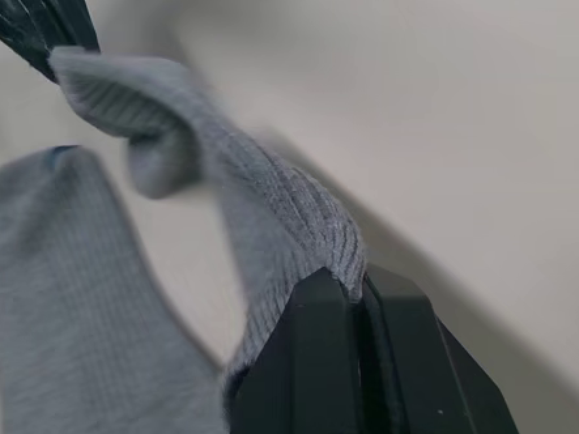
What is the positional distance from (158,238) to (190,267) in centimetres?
2.1

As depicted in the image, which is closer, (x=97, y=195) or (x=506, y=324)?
(x=506, y=324)

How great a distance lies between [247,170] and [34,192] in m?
0.15

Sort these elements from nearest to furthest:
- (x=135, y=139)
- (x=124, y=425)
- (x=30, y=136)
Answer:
1. (x=124, y=425)
2. (x=135, y=139)
3. (x=30, y=136)

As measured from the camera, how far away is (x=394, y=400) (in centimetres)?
6.1

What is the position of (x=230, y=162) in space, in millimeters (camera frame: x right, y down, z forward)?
(-14, -13, 122)

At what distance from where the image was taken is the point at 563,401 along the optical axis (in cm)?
10.8

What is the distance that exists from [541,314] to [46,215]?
0.632 feet

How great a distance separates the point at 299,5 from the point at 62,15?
86 millimetres

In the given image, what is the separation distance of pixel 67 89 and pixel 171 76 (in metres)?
0.04

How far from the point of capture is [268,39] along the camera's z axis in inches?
7.88

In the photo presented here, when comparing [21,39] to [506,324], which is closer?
[506,324]

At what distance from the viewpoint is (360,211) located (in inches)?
5.87

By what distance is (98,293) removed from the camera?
7.38 inches

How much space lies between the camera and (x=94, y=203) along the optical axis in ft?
0.69

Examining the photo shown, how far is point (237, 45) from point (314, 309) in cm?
16.0

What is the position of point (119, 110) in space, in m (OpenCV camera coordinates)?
(-0.058, -0.037, 0.177)

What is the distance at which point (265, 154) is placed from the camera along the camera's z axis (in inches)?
4.80

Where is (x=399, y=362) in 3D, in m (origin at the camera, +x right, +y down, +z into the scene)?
(0.014, 0.019, 0.065)

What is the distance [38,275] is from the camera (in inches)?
8.14

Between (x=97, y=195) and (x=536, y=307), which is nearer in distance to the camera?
(x=536, y=307)

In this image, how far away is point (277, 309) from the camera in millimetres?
97

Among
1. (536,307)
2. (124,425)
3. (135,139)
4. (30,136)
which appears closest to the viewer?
(536,307)
